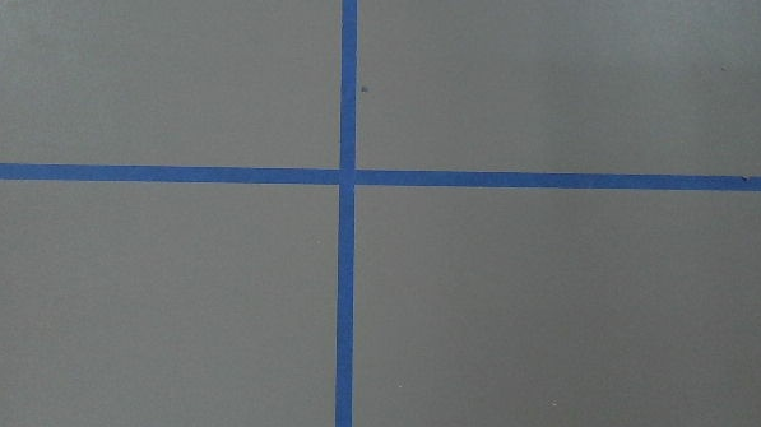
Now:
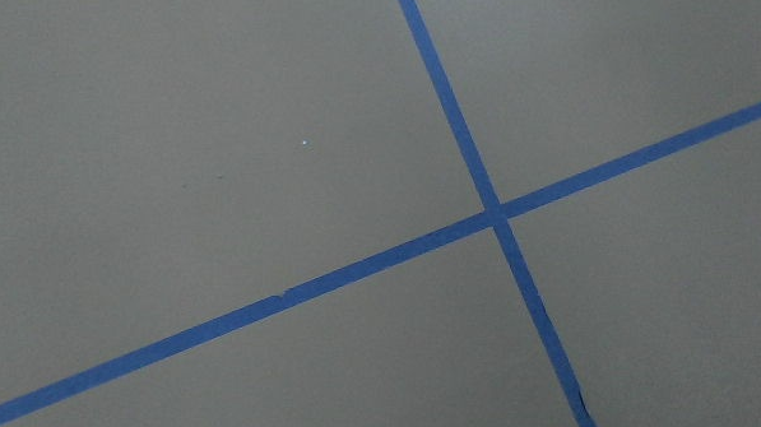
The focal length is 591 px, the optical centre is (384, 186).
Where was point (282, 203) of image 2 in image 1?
out of view
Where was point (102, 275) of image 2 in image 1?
[615, 108]
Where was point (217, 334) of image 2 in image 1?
[689, 188]
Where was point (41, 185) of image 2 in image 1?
[588, 21]
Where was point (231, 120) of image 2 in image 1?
[744, 28]
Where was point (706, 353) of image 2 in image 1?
out of view
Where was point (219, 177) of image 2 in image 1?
[723, 69]
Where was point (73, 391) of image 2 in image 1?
[571, 186]
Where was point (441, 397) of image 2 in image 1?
out of view
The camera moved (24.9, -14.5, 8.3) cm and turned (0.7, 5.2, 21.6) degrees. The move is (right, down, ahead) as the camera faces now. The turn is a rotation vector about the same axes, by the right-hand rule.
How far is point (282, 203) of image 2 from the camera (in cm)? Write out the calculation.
Same point in image 1: out of view, so can't triangulate
Depth ≈ 34.7 cm
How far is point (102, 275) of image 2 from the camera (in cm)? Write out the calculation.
Same point in image 1: (615, 108)
Lens distortion: small
Corrected for the turn = (615, 108) rotated by (-0.7, -5.2, -21.6) degrees = (514, 50)
Disparity in x = 514 − 102 = 412 px
Pixels from centre = 514 − 384 = 130 px
Depth = (focal length × move right − pixels from centre × move ahead) / disparity = (591 × 24.9 − 130 × 8.3) / 412 = (14715.9 − 1079) / 412 = 13636.9 / 412 = 33.1 cm
